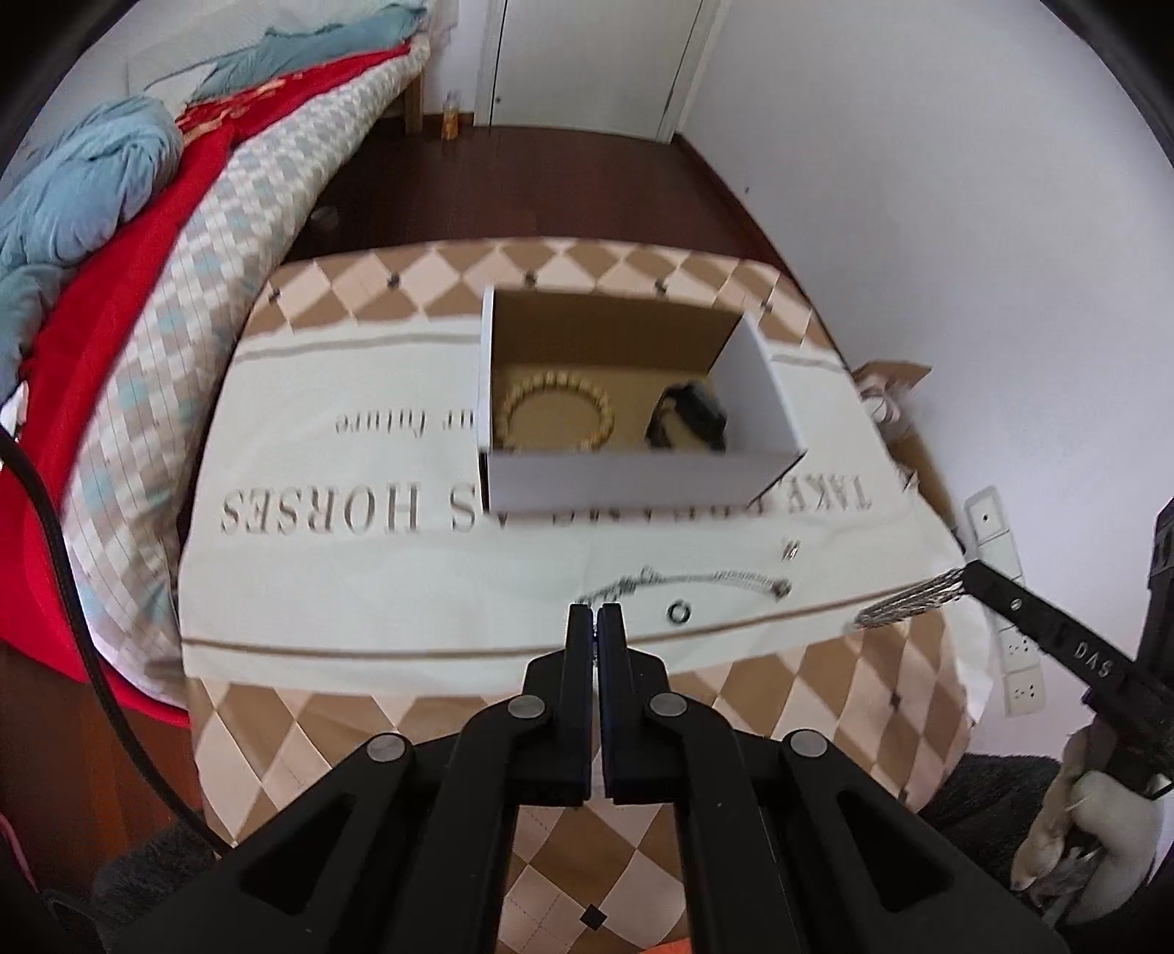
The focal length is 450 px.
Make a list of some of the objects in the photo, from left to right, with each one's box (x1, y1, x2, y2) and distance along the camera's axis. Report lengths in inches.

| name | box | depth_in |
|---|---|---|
| white cardboard box | [476, 288, 806, 514] | 12.2 |
| beaded bracelet | [497, 371, 615, 451] | 12.1 |
| silver chain necklace | [575, 567, 792, 608] | 10.9 |
| black wristwatch | [646, 381, 727, 451] | 11.7 |
| black ring | [666, 600, 691, 625] | 10.1 |

